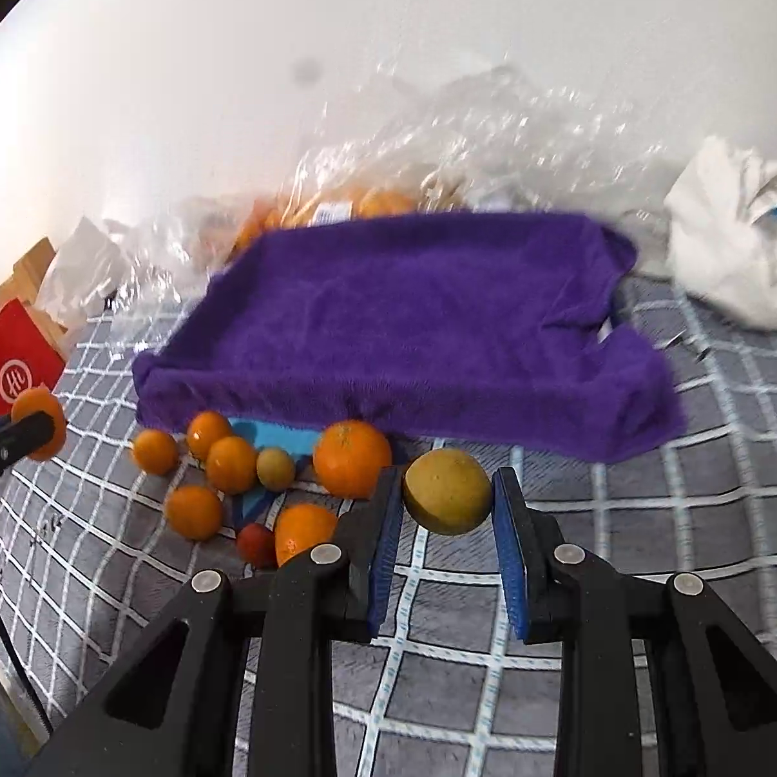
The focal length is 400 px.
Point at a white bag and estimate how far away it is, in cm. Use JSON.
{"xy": [743, 256], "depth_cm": 21.1}
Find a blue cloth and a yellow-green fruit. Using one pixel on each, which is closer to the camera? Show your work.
Blue cloth: pixel (276, 436), depth ≈ 22.7 cm
Yellow-green fruit: pixel (448, 498), depth ≈ 10.2 cm
Compare the depths: 10.2 < 22.7
Answer: yellow-green fruit
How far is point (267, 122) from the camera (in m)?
0.40
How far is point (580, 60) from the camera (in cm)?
31.8
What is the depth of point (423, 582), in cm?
15.9
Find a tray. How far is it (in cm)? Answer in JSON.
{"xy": [401, 333], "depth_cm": 27.4}
